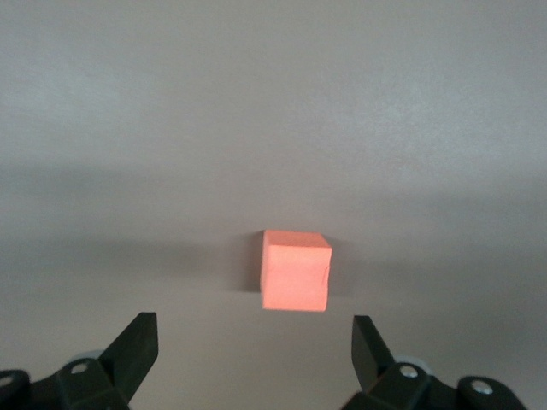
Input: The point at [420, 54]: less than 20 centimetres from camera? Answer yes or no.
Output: no
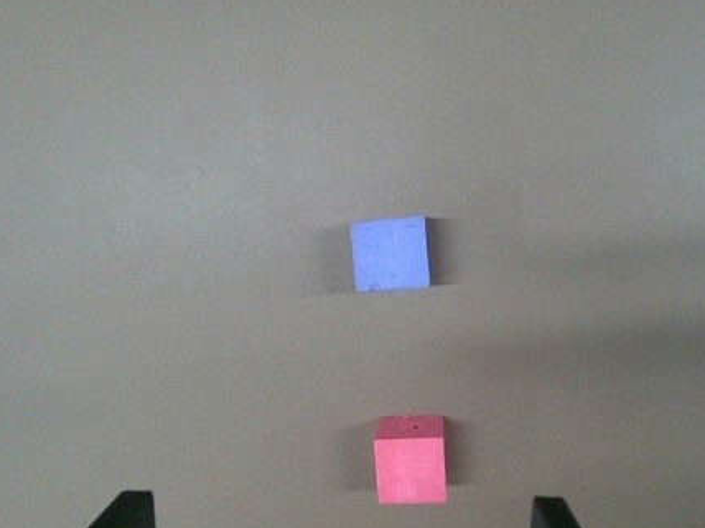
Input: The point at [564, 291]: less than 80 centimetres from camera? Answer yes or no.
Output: yes
